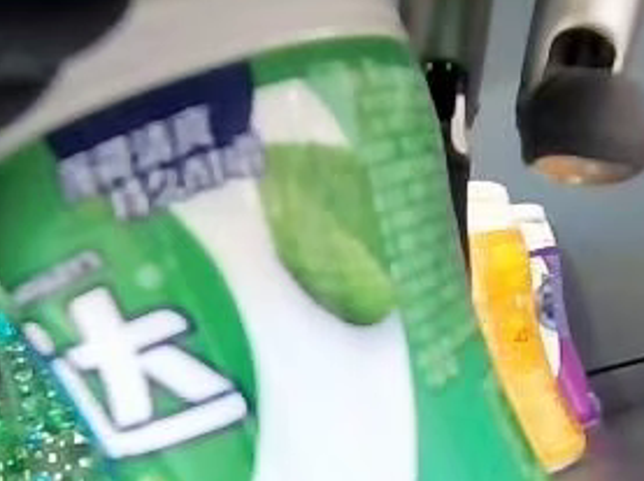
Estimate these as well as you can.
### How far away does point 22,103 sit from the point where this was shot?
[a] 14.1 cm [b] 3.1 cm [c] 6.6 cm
c

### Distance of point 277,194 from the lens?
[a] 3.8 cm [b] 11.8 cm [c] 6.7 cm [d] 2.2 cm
c

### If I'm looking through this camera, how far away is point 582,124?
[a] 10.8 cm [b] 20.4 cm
a

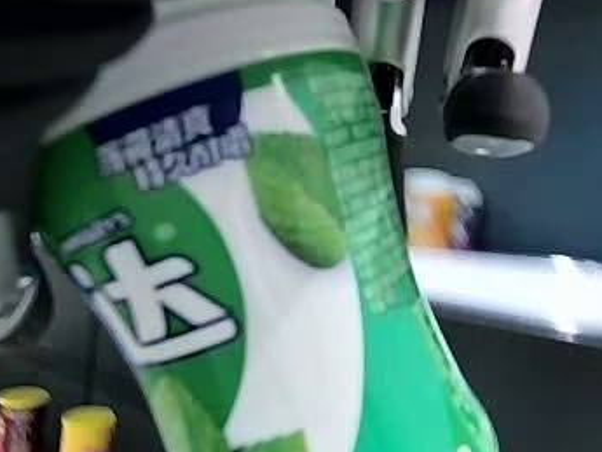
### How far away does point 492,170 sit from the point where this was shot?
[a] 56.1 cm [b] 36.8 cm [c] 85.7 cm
a

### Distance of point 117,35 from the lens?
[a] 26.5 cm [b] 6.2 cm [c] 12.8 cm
b

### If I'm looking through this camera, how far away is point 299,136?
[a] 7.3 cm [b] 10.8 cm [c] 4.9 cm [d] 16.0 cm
a

